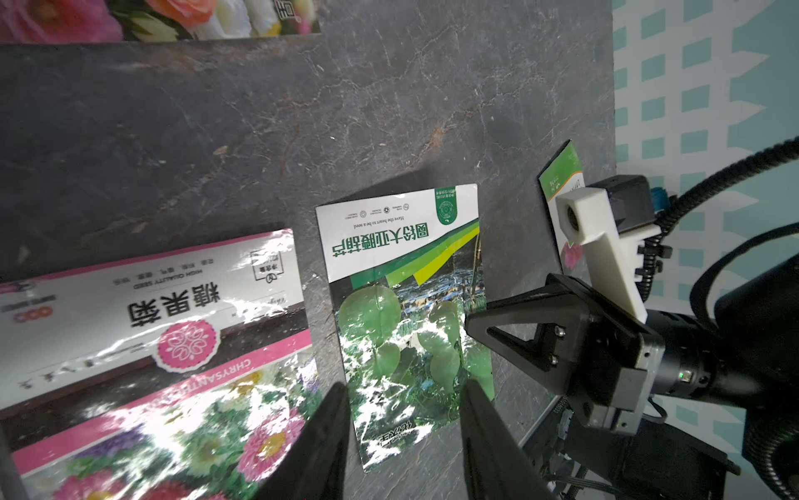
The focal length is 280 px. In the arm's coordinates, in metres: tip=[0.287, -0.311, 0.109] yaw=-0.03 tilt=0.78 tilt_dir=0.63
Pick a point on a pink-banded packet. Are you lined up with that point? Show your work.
Pink-banded packet: at (162, 394)
Where the gripper would land, going straight down: (307, 330)
Error right in the picture ~ -0.068 m
Error up in the picture ~ -0.015 m
Picture right, in the arm's axes = (cos(yaw), sin(yaw)) = (cos(-0.03), sin(-0.03)) = (1.000, -0.030)
Picture up, in the arm's axes = (-sin(yaw), cos(yaw)) = (0.030, 1.000)
Move = error right * picture right + error up * picture up = -0.068 * (1.000, -0.030) + (-0.015) * (0.030, 1.000) = (-0.068, -0.013) m
Goal = tip + move = (0.287, -0.311) + (-0.068, -0.013) = (0.219, -0.324) m
Length of the move = sqrt((-0.068)**2 + (-0.013)**2) = 0.069 m
Lined up (within 0.02 m)? 0.069 >= 0.02, so no
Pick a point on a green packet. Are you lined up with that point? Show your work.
Green packet: at (400, 243)
Where the gripper would land, going straight down: (307, 330)
Error right in the picture ~ 0.063 m
Error up in the picture ~ 0.048 m
Picture right, in the arm's axes = (cos(yaw), sin(yaw)) = (cos(-0.03), sin(-0.03)) = (1.000, -0.030)
Picture up, in the arm's axes = (-sin(yaw), cos(yaw)) = (0.030, 1.000)
Move = error right * picture right + error up * picture up = 0.063 * (1.000, -0.030) + 0.048 * (0.030, 1.000) = (0.064, 0.046) m
Goal = tip + move = (0.287, -0.311) + (0.064, 0.046) = (0.351, -0.265) m
Length of the move = sqrt(0.064**2 + 0.046**2) = 0.079 m
Lined up (within 0.02 m)? 0.079 >= 0.02, so no
